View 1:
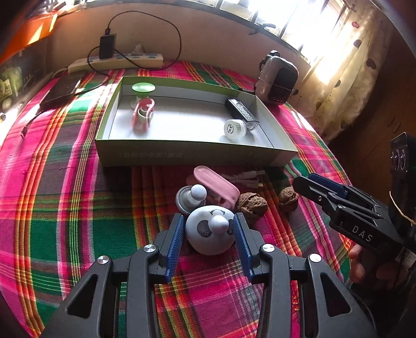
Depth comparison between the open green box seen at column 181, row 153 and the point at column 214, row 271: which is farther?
open green box seen at column 181, row 153
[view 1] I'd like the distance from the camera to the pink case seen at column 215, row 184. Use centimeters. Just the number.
13.4
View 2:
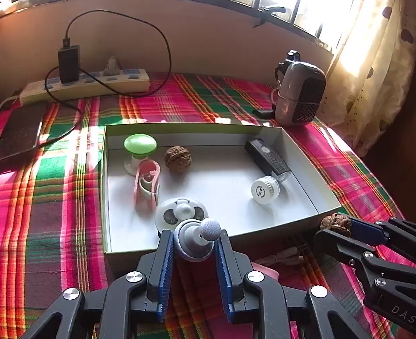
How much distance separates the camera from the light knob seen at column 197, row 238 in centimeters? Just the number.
10.9
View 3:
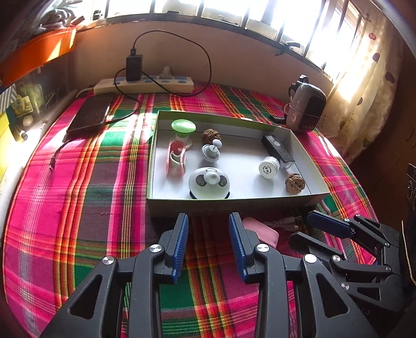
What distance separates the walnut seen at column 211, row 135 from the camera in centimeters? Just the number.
21.4
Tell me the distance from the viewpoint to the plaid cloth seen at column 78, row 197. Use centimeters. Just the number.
13.7
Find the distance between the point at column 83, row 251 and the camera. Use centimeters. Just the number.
10.6
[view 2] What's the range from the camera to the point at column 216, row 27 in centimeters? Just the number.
43.2
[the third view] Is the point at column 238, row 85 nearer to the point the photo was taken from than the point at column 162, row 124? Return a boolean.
false
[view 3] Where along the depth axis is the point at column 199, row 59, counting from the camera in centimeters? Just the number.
38.9
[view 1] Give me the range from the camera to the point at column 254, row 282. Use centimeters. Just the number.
6.4
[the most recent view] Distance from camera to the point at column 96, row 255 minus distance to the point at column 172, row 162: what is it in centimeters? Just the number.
-7.3
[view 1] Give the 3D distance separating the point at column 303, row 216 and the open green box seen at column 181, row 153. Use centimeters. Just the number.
16.9
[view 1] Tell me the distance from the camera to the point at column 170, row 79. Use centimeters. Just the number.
20.8
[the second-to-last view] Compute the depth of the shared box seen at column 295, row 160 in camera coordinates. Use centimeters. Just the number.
27.2
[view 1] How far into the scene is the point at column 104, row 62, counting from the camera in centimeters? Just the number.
24.6
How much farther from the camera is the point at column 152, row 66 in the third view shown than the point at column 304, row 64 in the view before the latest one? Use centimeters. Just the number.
5.3
